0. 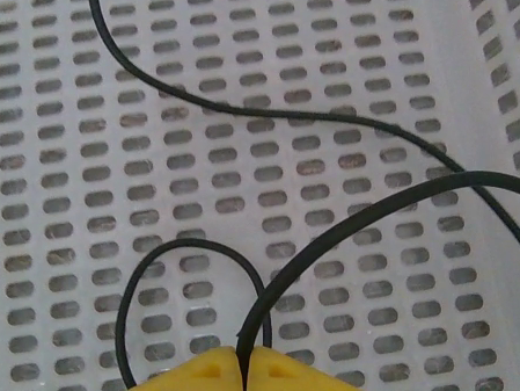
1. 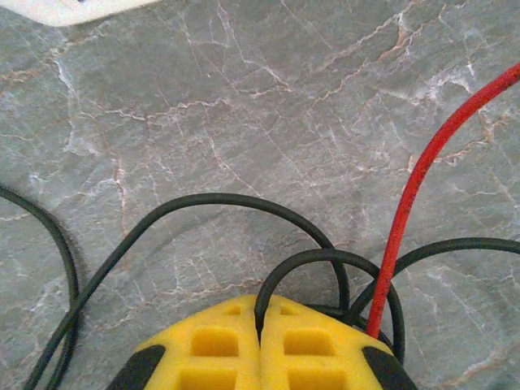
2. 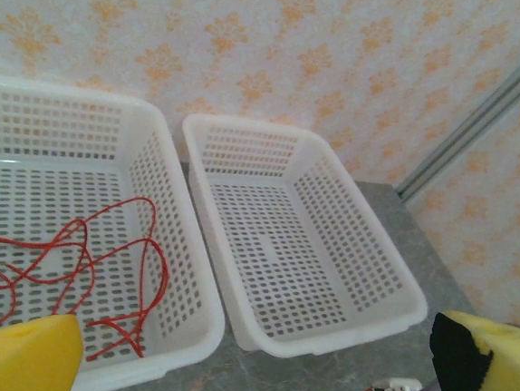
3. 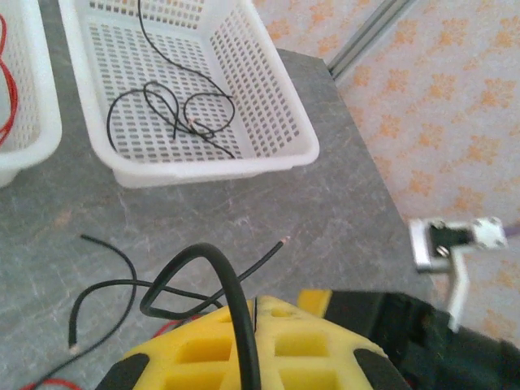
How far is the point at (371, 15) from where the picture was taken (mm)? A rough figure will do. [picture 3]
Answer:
~669 mm.
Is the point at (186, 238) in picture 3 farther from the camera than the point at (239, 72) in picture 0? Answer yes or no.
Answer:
Yes.
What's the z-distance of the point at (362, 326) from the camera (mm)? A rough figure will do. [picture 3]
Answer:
~207 mm.
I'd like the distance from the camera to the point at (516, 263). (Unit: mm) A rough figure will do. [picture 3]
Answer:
~528 mm.
